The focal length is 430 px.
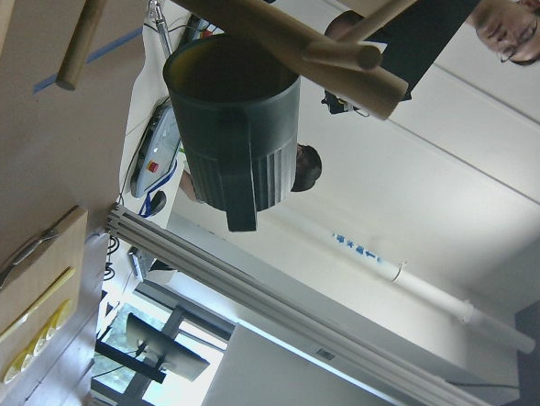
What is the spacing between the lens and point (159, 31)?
0.811 meters

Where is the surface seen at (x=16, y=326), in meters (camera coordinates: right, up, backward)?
(-0.374, -0.182, -0.631)

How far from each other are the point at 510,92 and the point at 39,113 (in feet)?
7.985

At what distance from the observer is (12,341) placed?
25.76 inches

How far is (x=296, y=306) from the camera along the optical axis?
82.1 cm

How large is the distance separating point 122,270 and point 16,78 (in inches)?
51.81

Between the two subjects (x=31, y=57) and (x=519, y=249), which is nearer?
(x=31, y=57)

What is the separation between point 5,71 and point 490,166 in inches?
105.83

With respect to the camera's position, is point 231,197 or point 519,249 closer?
point 231,197

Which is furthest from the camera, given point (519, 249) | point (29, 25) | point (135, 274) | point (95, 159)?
point (519, 249)

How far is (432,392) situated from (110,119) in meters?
0.762

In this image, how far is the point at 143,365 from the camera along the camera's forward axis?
1604 millimetres

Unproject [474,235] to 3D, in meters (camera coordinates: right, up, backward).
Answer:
(1.390, -0.221, -2.887)

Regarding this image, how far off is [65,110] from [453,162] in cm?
252.9

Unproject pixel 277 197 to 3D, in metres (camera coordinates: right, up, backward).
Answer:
(0.005, 0.004, -0.302)

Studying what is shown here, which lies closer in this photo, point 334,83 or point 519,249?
point 334,83

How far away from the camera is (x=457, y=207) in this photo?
279.5cm

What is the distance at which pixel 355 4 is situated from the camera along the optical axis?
102.9 cm

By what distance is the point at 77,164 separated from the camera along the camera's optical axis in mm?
595

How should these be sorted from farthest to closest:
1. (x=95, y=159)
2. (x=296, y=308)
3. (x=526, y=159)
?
1. (x=526, y=159)
2. (x=296, y=308)
3. (x=95, y=159)

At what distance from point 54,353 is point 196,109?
0.930 meters

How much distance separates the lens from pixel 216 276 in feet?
2.639

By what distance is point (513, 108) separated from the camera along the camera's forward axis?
7.607 ft
